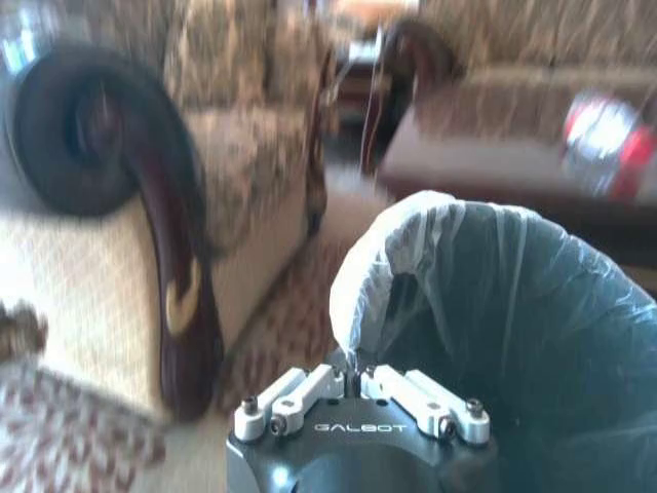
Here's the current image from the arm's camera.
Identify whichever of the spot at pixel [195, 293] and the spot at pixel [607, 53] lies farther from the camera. The spot at pixel [607, 53].
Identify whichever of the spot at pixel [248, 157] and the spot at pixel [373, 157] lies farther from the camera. The spot at pixel [373, 157].
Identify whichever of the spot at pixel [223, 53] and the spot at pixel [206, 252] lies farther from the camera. The spot at pixel [223, 53].
